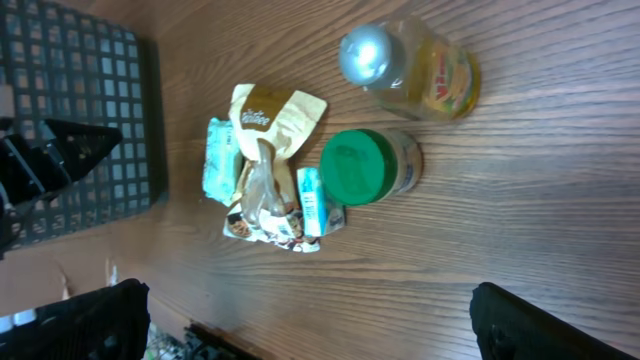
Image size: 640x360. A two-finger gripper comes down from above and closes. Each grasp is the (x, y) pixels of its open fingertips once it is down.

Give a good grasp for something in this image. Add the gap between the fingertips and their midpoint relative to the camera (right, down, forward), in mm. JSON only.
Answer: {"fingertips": [[362, 119], [375, 212]], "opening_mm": 86, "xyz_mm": [47, -12, 297]}

